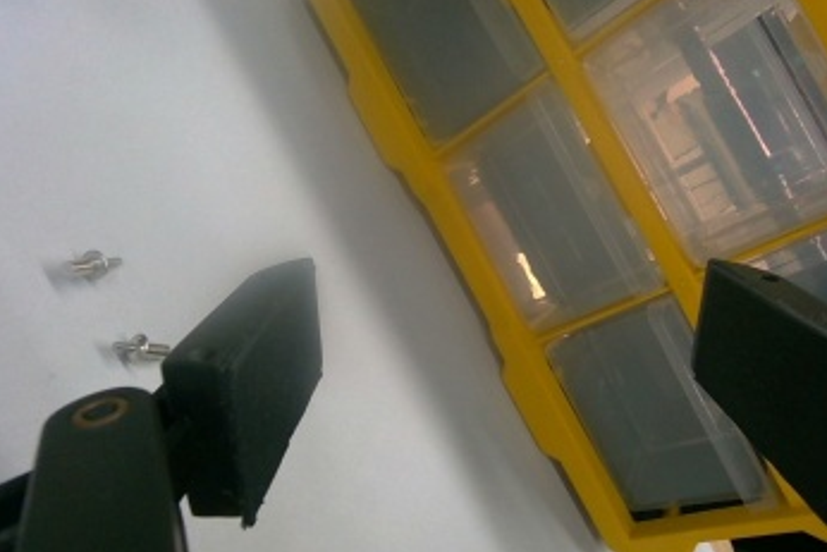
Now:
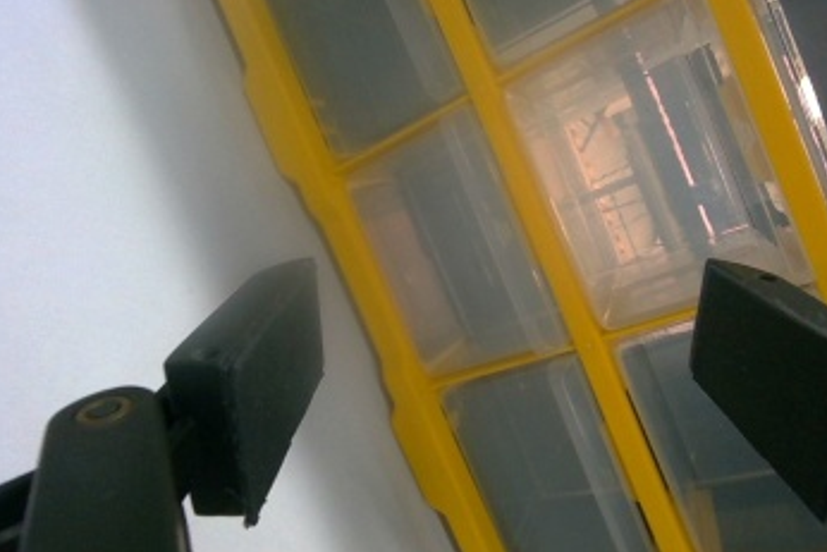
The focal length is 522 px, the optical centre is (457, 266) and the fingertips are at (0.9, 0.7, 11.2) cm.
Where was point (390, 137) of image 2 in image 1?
[481, 119]
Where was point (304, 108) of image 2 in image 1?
[402, 105]
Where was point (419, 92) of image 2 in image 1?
[504, 72]
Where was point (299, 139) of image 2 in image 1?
[401, 132]
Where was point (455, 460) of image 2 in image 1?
[564, 408]
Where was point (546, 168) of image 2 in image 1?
[628, 131]
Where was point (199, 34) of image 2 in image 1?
[310, 55]
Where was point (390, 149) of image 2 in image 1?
[483, 129]
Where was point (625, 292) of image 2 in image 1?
[711, 240]
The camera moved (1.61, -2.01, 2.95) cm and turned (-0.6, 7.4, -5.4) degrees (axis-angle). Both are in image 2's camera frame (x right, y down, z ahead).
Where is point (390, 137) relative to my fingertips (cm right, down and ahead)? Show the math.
In image 1: (481, 119)
Lens distortion: small
Corrected for the turn = (481, 119) rotated by (0.6, -7.4, 5.4) degrees = (428, 113)
Parallax in x = 428 - 390 = 38 px
Pixels from centre = 428 - 457 = -29 px
Depth = (focal length * move right - pixels from centre * move ahead) / parallax = (522 * 1.61 - (-29) * 2.95) / 38 = (840.42 - (-85.55)) / 38 = 925.97 / 38 = 24.4 cm
Right of the camera = (x - centre x) * depth / focal length = (390 - 457) * 24.4 / 522 = -3.1 cm
Down from the camera = (y - centre y) * depth / focal length = (137 - 266) * 24.4 / 522 = -6.0 cm
Offset = (right, down, depth) - fingertips = (-3.1, -6.0, 24.4) - (0.9, 0.7, 11.2) = (-4.0, -6.7, 13.2) cm
Would the fingertips close on that exact spot? no
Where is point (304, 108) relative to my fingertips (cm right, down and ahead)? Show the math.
In image 1: (402, 105)
Lens distortion: small
Corrected for the turn = (402, 105) rotated by (0.6, -7.4, 5.4) degrees = (349, 88)
Parallax in x = 349 - 304 = 45 px
Pixels from centre = 349 - 457 = -108 px
Depth = (focal length * move right - pixels from centre * move ahead) / parallax = (522 * 1.61 - (-108) * 2.95) / 45 = (840.42 - (-318.6)) / 45 = 1159.02 / 45 = 25.8 cm
Right of the camera = (x - centre x) * depth / focal length = (304 - 457) * 25.8 / 522 = -7.6 cm
Down from the camera = (y - centre y) * depth / focal length = (108 - 266) * 25.8 / 522 = -7.8 cm
Offset = (right, down, depth) - fingertips = (-7.6, -7.8, 25.8) - (0.9, 0.7, 11.2) = (-8.5, -8.5, 14.6) cm
Would the fingertips close on that exact spot? no
